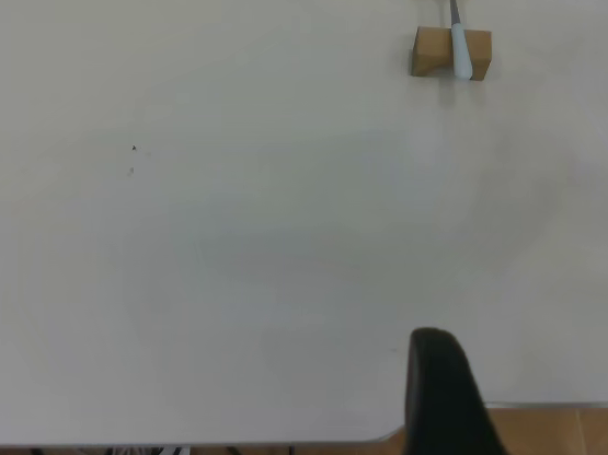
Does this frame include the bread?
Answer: no
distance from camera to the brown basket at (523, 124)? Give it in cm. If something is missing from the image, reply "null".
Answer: null
